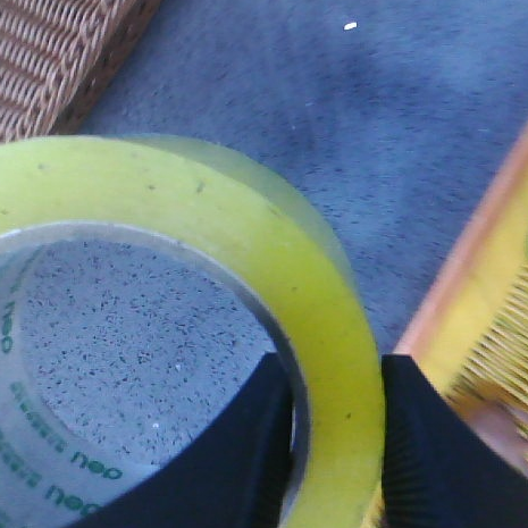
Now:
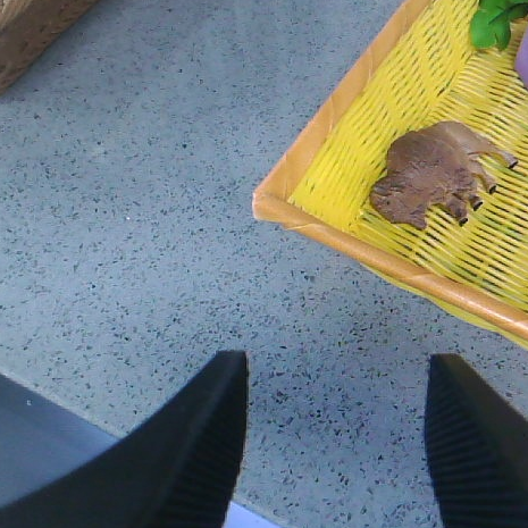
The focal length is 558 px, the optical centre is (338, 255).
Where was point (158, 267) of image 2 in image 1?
out of view
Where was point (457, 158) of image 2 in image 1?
hidden
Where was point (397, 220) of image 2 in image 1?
out of view
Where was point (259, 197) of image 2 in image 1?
out of view
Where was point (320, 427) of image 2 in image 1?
out of view
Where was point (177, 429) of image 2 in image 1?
on the gripper
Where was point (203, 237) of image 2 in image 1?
hidden
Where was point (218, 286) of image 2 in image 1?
out of view
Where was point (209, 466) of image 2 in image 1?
on the gripper
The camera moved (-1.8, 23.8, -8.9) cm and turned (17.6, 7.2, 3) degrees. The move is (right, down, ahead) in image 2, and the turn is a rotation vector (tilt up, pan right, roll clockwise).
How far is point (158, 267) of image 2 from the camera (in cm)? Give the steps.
Match in image 1: out of view, so can't triangulate
Depth ≈ 31.8 cm
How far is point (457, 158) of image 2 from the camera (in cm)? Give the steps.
Match in image 1: hidden, so can't triangulate
Depth ≈ 31.6 cm
